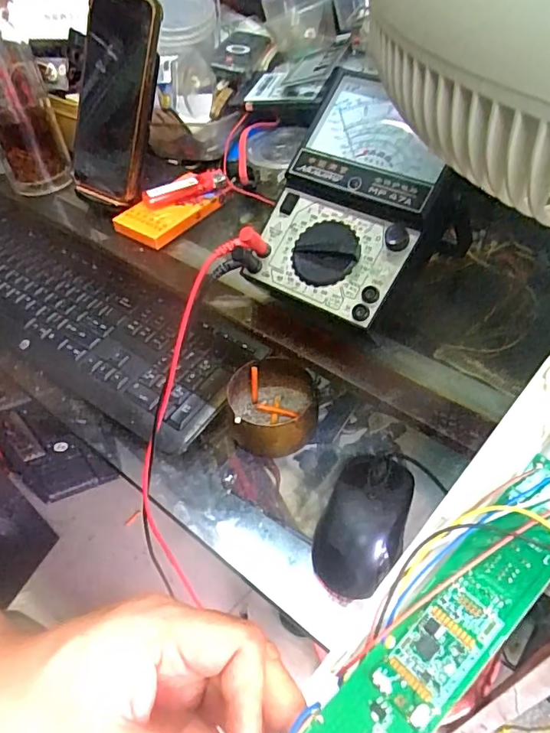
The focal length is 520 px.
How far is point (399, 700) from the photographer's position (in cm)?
20.5

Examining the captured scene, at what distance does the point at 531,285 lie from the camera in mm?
477

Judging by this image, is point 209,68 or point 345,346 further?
point 209,68

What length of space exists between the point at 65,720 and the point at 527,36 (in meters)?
0.534

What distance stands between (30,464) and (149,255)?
811mm

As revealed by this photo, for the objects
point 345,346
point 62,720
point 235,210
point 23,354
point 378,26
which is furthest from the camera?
point 23,354

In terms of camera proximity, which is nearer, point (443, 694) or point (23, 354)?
point (443, 694)

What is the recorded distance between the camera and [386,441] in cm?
45.8

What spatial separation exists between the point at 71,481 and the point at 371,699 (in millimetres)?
1099

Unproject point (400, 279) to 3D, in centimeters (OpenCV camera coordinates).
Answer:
(8.0, -5.6, 33.7)

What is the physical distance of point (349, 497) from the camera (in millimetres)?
385

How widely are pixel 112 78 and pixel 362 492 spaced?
1.671 ft

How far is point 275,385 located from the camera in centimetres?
49.7

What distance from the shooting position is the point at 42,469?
1126 millimetres

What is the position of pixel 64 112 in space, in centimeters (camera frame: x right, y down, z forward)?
(-21.9, -26.5, 54.7)

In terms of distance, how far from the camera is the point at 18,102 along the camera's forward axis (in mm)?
520

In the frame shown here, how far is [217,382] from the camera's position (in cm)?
48.8

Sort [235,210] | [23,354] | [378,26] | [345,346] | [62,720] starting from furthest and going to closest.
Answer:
[23,354]
[235,210]
[345,346]
[378,26]
[62,720]

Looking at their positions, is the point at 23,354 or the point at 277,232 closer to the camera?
the point at 277,232

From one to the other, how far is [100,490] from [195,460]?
855 mm

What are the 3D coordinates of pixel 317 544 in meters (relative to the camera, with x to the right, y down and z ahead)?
(0.030, 0.128, 0.376)

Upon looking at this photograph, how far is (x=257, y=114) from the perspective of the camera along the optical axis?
0.509 metres

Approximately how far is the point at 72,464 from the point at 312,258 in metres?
0.959
